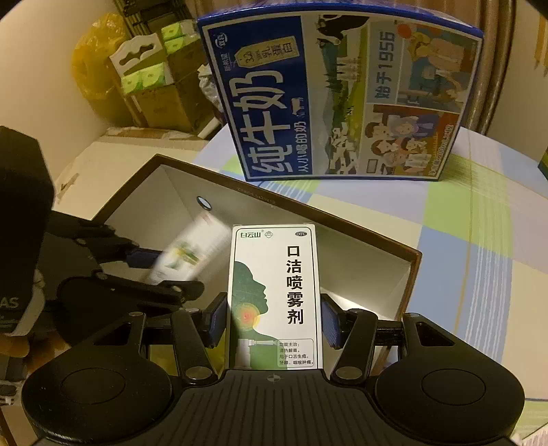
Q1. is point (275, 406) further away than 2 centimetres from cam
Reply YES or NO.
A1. YES

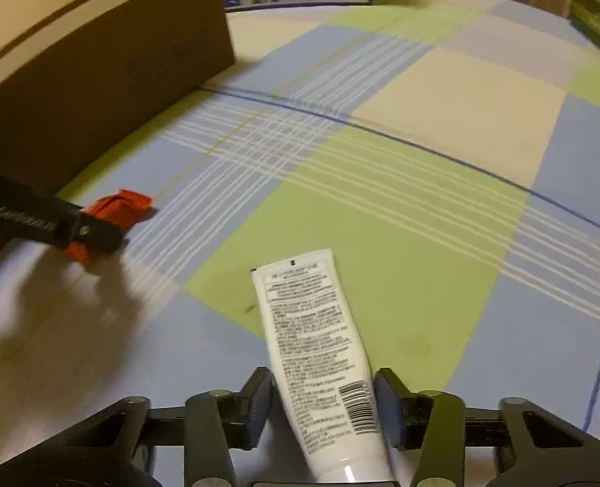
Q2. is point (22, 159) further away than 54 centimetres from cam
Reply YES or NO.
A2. NO

